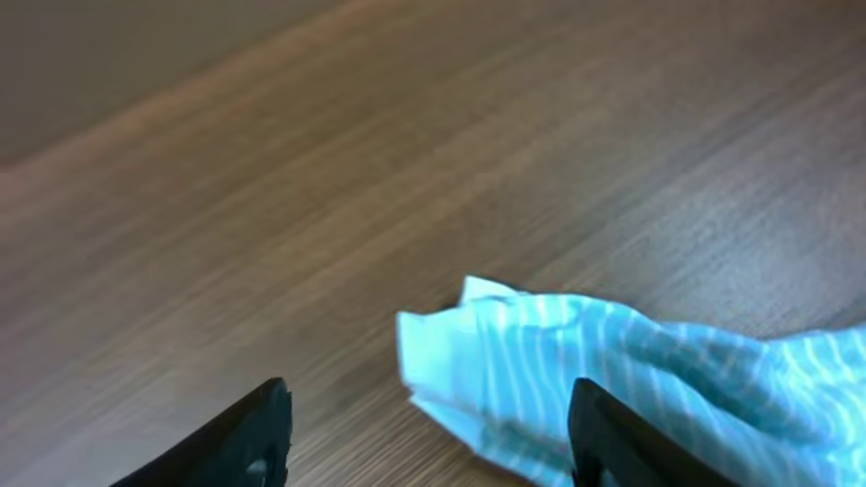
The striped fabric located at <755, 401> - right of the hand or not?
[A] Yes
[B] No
A
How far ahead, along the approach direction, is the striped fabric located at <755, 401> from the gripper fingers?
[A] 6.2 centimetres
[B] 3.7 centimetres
A
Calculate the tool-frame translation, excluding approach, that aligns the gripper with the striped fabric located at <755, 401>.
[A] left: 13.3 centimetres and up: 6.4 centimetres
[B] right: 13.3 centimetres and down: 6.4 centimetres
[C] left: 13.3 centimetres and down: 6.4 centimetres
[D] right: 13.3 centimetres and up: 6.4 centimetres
B
